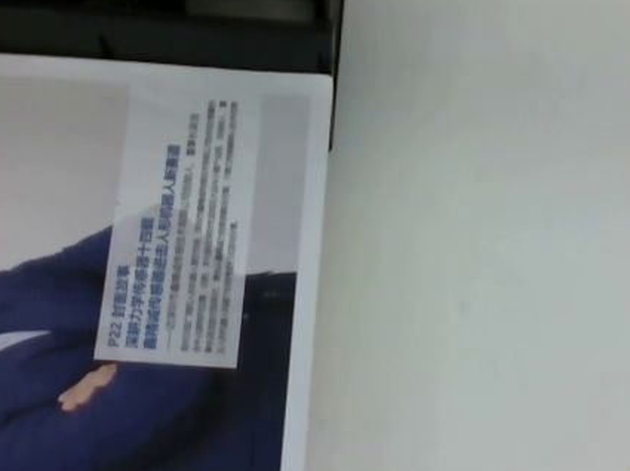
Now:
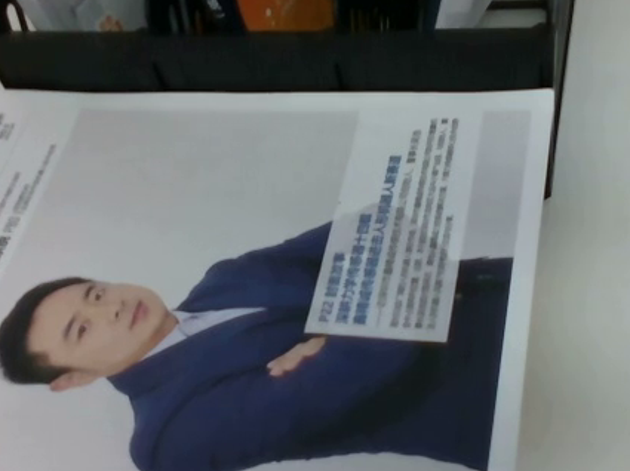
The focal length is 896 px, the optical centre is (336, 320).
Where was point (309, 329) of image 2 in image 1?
[98, 355]
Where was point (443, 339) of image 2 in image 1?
[233, 365]
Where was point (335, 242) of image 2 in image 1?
[118, 251]
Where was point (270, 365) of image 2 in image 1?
[61, 398]
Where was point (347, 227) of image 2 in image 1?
[129, 233]
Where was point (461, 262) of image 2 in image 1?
[247, 278]
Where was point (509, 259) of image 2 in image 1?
[293, 274]
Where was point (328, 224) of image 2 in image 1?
[108, 229]
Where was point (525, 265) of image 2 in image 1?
[308, 278]
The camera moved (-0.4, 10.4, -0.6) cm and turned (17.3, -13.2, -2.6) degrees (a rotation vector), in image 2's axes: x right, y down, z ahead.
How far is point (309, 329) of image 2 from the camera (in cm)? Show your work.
Match in image 1: (98, 355)
Lens distortion: small
Corrected for the turn = (98, 355) rotated by (-17.3, 13.2, 2.6) degrees = (296, 626)
Disparity in y = 626 - 329 = 297 px
Pixels from centre = 626 - 320 = 306 px
Depth = (focal length * move down - pixels from centre * move ahead) / disparity = (896 * 10.4 - 306 * (-0.6)) / 297 = (9318.4 - (-183.6)) / 297 = 9502 / 297 = 32.0 cm
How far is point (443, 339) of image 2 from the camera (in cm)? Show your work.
Match in image 1: (233, 365)
Lens distortion: small
Corrected for the turn = (233, 365) rotated by (-17.3, 13.2, 2.6) degrees = (433, 650)
Disparity in y = 650 - 339 = 311 px
Pixels from centre = 650 - 320 = 330 px
Depth = (focal length * move down - pixels from centre * move ahead) / disparity = (896 * 10.4 - 330 * (-0.6)) / 311 = (9318.4 - (-198)) / 311 = 9516.4 / 311 = 30.6 cm
